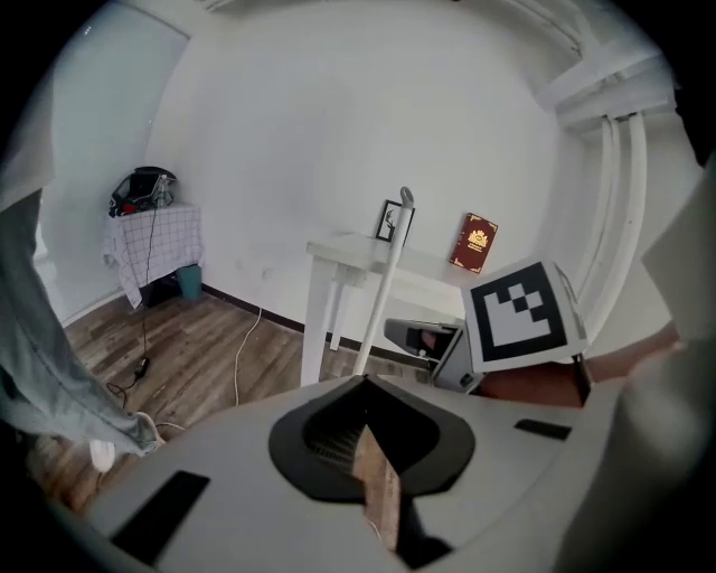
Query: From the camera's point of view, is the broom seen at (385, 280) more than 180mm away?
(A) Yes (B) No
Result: (A) Yes
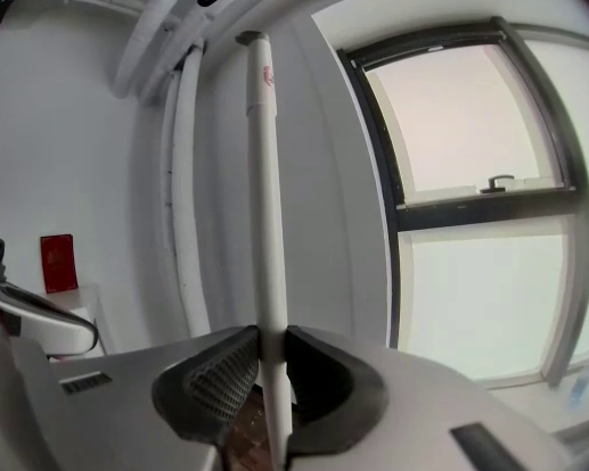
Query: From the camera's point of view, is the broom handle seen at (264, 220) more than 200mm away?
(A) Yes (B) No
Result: (B) No
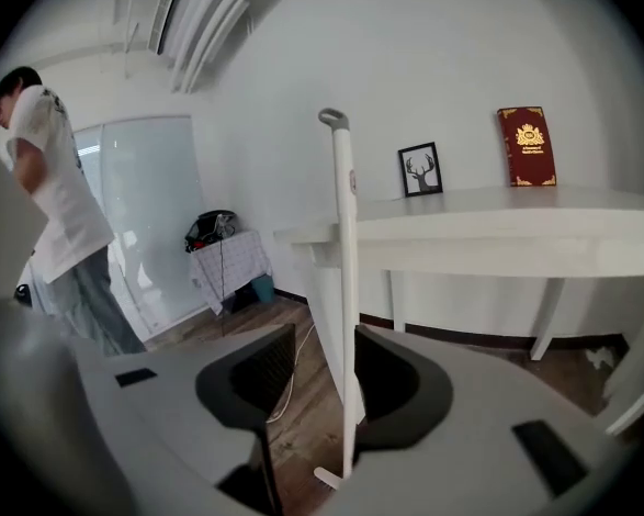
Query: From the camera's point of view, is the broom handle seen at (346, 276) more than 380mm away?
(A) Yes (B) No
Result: (B) No
